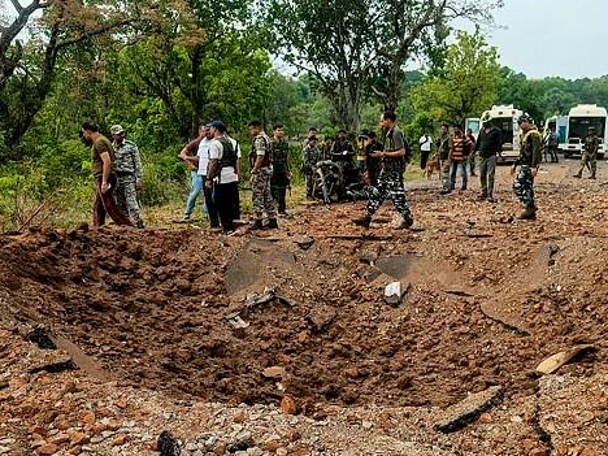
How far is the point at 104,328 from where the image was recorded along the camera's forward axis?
5094 mm

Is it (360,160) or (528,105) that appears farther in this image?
(528,105)

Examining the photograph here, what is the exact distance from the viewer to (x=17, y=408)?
3.36 meters

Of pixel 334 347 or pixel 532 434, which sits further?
pixel 334 347

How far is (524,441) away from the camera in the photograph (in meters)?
3.45

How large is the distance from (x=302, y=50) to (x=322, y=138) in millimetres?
12001

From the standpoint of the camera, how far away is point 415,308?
6433 mm

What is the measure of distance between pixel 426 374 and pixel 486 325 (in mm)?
1175

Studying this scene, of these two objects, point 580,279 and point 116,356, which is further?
point 580,279

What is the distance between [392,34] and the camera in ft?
83.8

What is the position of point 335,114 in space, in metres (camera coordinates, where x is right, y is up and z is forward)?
(1.49, 5.36, 29.77)

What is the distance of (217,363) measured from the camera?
4984mm

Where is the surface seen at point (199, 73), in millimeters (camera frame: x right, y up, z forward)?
(-4101, 6045, 24418)

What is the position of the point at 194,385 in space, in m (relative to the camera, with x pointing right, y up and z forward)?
(-0.77, -1.10, 4.34)

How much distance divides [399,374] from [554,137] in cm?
2428

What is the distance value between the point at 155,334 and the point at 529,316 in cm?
345

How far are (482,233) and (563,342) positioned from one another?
2820 millimetres

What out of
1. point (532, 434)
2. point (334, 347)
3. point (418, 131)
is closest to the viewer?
point (532, 434)

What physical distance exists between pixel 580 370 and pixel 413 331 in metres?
1.99

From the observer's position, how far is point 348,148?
41.6ft

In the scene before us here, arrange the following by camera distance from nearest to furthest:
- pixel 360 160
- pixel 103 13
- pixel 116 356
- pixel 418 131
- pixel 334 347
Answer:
pixel 116 356, pixel 334 347, pixel 360 160, pixel 103 13, pixel 418 131

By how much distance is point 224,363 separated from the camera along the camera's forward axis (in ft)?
16.4

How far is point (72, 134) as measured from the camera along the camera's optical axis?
2272 cm
